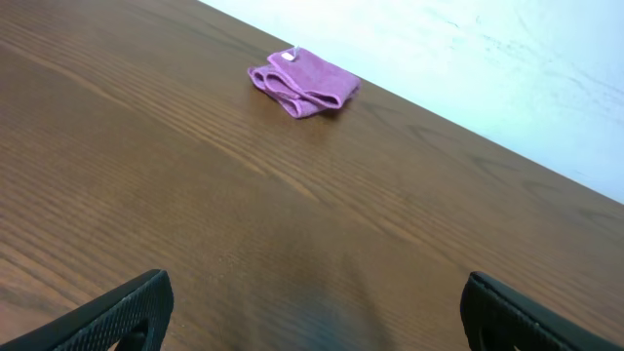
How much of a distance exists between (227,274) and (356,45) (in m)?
0.495

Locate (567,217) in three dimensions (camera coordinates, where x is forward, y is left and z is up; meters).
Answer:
(0.480, -0.389, -0.064)

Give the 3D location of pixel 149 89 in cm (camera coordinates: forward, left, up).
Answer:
(37.1, 19.4, 10.2)

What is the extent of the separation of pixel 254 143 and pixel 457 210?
26.5 centimetres

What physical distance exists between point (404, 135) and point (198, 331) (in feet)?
1.301

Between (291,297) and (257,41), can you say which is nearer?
(291,297)

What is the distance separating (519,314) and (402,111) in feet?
1.698

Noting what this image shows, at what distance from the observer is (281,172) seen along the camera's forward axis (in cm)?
34.3

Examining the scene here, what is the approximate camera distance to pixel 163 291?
9.2 cm

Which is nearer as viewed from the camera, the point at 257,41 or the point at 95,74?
the point at 95,74

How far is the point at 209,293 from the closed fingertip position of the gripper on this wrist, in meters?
0.161

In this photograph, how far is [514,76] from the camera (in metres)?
0.541

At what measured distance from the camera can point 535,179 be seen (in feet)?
1.762

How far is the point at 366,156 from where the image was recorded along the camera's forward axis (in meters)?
0.418

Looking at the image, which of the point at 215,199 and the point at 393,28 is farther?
the point at 393,28

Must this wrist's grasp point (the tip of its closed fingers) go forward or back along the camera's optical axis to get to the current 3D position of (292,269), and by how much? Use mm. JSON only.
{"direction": "forward", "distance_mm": 169}

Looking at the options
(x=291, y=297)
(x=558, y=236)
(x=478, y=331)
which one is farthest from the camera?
(x=558, y=236)

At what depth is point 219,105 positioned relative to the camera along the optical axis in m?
0.392

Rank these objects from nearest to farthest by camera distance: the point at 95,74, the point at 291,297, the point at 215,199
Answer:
the point at 291,297 < the point at 215,199 < the point at 95,74

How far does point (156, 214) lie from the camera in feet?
0.849

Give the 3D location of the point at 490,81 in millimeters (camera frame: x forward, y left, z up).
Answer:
(555, -312, 167)

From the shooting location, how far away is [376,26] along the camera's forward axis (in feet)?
1.848

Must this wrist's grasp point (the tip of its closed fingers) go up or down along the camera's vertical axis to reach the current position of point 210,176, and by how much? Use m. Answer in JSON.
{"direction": "up", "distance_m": 0.033}

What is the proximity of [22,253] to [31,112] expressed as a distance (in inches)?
6.07

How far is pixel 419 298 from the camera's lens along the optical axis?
0.933ft

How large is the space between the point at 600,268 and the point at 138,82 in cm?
63.1

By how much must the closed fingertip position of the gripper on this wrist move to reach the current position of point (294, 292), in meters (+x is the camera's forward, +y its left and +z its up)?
(0.154, 0.014, -0.059)
